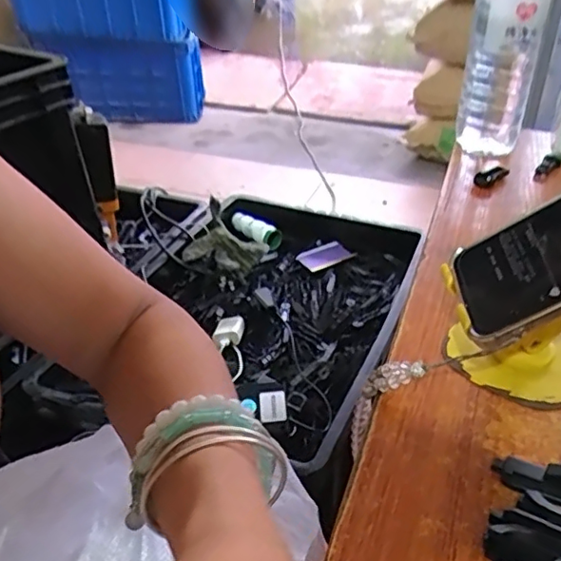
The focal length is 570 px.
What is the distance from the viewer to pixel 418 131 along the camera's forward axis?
2134mm

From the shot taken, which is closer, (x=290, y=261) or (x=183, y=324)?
(x=183, y=324)

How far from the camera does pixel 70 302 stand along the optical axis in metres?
0.285

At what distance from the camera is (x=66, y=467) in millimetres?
322

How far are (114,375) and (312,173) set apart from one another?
1752 mm

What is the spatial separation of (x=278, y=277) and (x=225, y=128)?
1486 millimetres

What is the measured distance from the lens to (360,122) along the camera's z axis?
2494mm

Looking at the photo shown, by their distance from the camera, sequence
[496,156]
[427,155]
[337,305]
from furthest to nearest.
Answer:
[427,155]
[337,305]
[496,156]

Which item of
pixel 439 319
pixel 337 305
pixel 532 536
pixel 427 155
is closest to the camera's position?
pixel 532 536

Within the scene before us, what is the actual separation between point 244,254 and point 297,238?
0.489 ft

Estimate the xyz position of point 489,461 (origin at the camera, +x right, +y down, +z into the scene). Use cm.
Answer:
(10.9, 9.5, 28.1)

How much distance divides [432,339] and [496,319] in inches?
3.09

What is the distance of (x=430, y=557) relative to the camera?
0.795ft

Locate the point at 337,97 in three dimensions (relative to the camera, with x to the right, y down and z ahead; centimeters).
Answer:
(27.7, -83.4, 276.6)

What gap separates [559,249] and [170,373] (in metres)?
0.213

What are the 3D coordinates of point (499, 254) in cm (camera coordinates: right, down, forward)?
(12.9, -1.5, 32.7)

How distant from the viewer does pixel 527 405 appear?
12.39 inches

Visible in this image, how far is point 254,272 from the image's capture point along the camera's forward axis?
3.398ft

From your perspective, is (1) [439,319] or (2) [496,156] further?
(2) [496,156]

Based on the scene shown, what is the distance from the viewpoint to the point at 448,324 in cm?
37.9

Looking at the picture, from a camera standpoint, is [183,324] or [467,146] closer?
[183,324]

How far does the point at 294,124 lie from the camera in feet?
8.144

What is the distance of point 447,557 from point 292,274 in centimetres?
82.1
